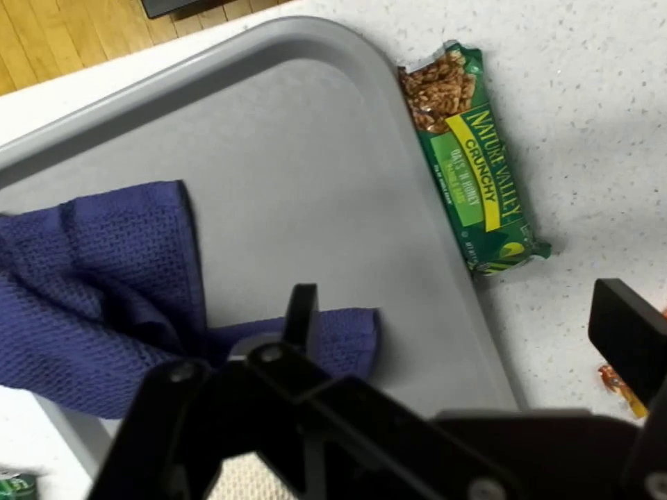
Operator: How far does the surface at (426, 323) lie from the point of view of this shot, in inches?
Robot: approximately 12.7 inches
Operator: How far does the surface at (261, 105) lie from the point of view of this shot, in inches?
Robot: approximately 11.5 inches
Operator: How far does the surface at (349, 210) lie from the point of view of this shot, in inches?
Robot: approximately 12.0 inches
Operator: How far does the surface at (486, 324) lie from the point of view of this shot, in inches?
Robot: approximately 12.7 inches
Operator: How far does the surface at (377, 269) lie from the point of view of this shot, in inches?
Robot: approximately 12.4 inches
